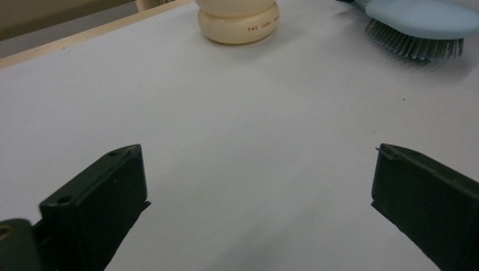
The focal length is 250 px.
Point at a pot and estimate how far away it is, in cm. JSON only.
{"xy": [238, 19], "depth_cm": 27.4}
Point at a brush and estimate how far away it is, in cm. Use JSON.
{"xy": [421, 23], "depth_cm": 23.7}
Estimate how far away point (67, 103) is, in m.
0.249
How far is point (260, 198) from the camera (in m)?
0.163
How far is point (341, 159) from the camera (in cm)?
17.8
